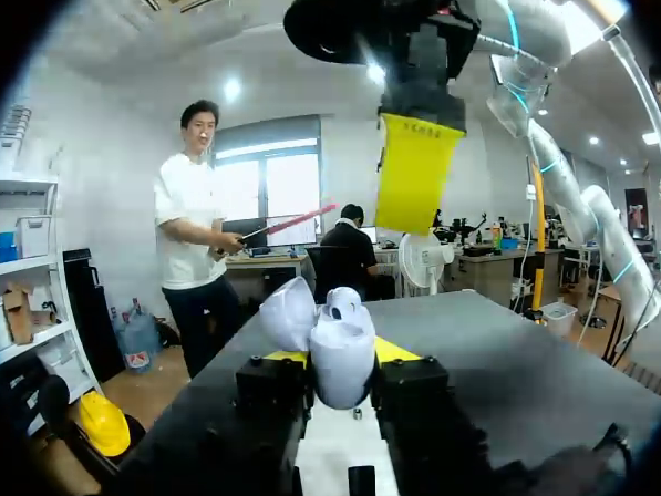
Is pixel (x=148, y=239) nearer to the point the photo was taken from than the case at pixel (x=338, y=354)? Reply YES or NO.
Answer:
NO
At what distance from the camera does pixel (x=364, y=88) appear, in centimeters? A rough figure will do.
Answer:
241 centimeters
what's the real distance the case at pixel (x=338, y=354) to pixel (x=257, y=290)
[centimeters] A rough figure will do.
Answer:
296 centimeters
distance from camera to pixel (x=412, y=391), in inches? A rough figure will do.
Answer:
3 inches
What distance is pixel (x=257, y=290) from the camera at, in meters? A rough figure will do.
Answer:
2.84 meters
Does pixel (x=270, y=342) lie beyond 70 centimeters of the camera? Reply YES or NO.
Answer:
NO
